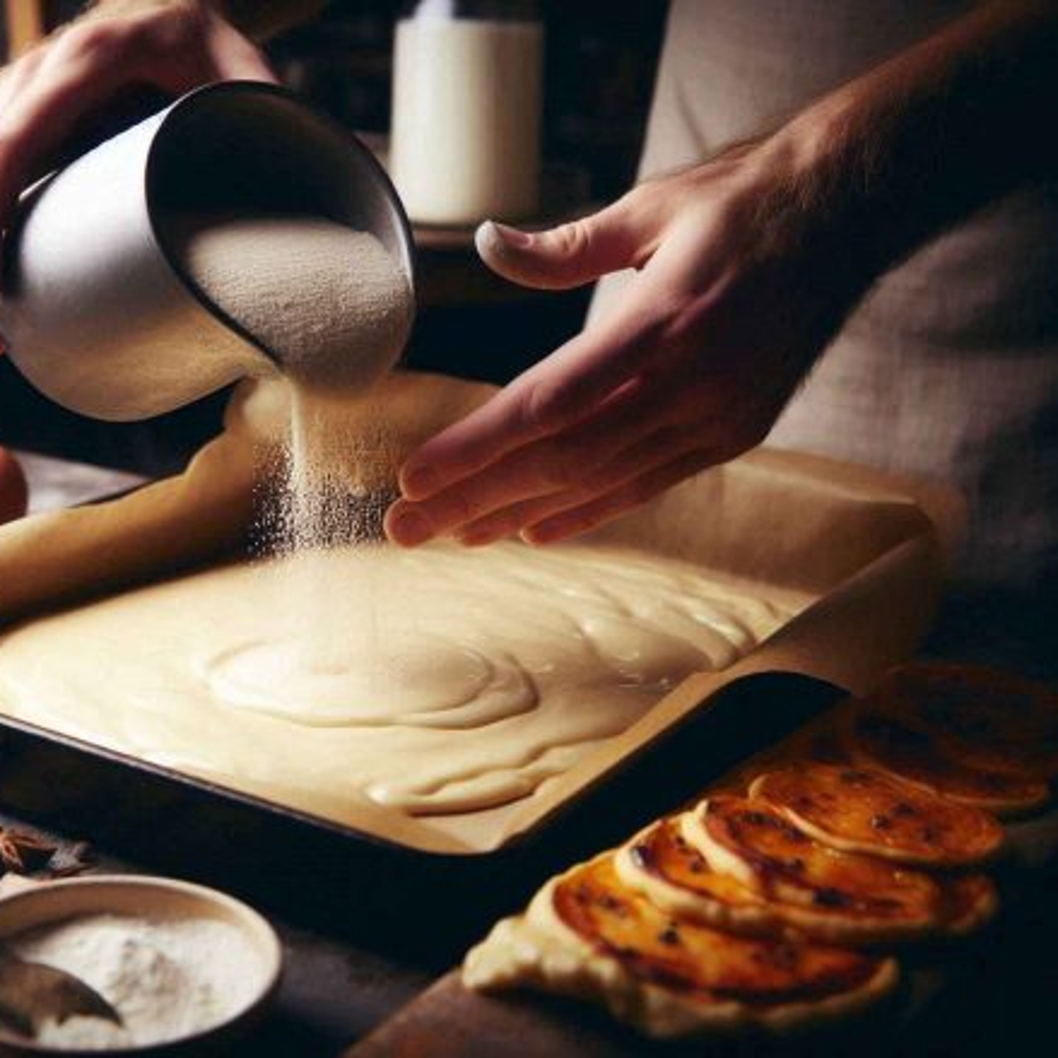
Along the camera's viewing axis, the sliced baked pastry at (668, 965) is 70.8 cm out.
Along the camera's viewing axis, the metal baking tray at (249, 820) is 76.7 cm out.
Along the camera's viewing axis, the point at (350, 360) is 86.4 cm out.
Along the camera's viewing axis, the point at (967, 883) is 76.4 cm out.
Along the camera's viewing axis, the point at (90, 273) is 83.3 cm out.
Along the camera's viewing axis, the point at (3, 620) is 105.1 cm out.
